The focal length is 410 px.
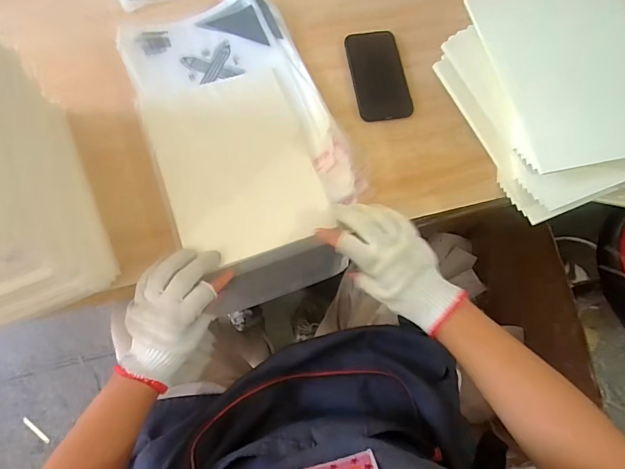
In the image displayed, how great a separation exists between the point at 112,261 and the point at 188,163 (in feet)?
0.511

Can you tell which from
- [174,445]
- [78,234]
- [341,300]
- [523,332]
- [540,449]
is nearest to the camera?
[540,449]

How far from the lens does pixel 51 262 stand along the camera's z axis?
13.23 inches

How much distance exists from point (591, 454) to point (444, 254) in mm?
900

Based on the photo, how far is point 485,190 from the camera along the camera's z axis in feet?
1.770

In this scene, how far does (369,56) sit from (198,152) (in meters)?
0.282

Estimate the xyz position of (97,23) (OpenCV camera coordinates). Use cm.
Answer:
(-33.1, -32.6, 62.5)

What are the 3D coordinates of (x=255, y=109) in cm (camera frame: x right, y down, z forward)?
(-7.9, -17.2, 55.9)

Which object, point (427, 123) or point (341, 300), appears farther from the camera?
point (341, 300)

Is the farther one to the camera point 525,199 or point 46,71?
point 46,71

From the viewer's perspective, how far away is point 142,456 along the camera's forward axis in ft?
1.588

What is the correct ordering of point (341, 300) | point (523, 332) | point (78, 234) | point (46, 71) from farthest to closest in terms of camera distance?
point (523, 332) → point (341, 300) → point (46, 71) → point (78, 234)

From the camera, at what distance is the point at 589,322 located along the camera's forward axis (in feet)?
4.483

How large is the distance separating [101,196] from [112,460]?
295 mm

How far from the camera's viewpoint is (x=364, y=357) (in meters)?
0.526

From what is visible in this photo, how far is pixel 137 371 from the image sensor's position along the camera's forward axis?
442mm

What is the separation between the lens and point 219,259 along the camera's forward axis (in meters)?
0.476

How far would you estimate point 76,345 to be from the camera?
4.093 feet

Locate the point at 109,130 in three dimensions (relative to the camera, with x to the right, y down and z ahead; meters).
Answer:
(-0.276, -0.141, 0.551)

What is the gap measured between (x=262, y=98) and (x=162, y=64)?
0.146m

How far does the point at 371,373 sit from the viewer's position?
519 millimetres

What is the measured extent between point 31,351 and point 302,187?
118.0 centimetres

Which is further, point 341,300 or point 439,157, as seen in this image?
point 341,300
